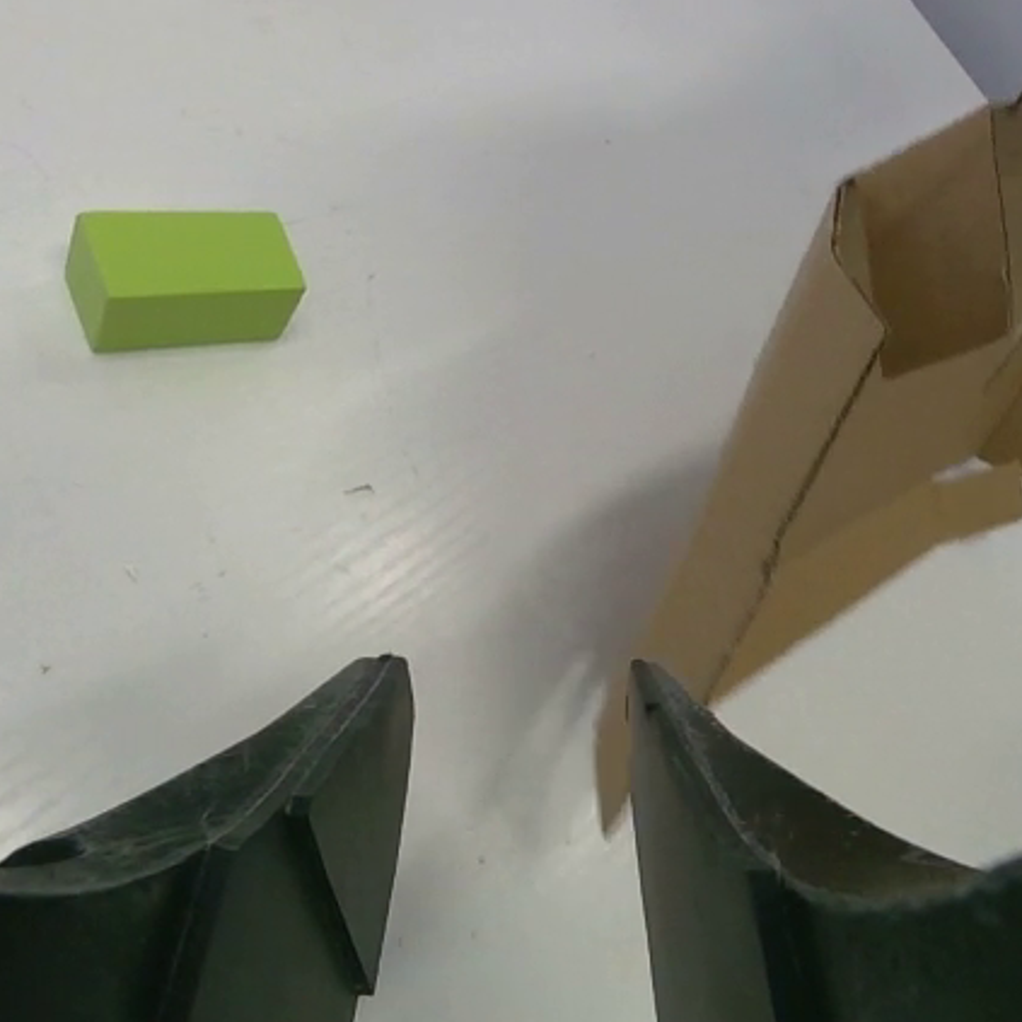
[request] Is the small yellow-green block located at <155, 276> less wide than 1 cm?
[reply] Nope.
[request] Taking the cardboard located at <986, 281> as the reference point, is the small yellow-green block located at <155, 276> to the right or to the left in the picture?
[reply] Left.
